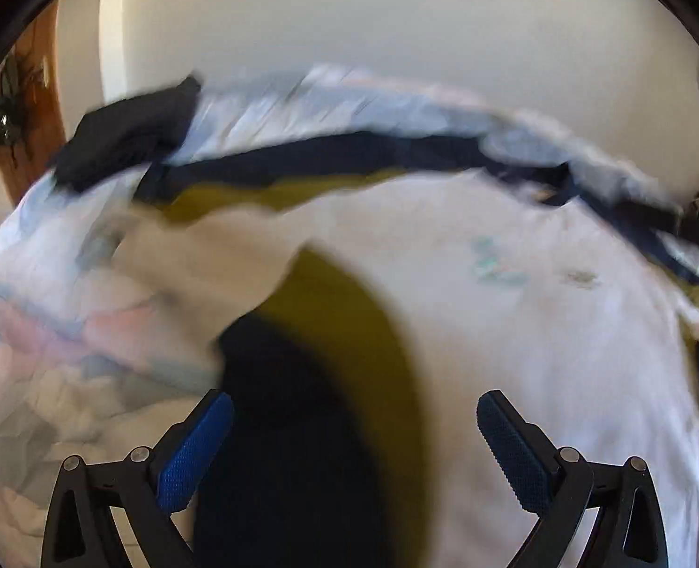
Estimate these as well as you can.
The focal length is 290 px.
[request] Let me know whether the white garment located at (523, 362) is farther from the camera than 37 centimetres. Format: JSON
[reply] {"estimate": false}
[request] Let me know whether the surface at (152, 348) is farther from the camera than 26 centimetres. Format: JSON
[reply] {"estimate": false}
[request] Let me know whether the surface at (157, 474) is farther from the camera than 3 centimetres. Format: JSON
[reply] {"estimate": true}
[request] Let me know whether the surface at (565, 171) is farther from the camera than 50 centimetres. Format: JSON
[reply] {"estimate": false}
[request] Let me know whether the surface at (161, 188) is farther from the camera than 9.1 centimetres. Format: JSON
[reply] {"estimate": true}
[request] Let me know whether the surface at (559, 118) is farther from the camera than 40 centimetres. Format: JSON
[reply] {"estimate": true}
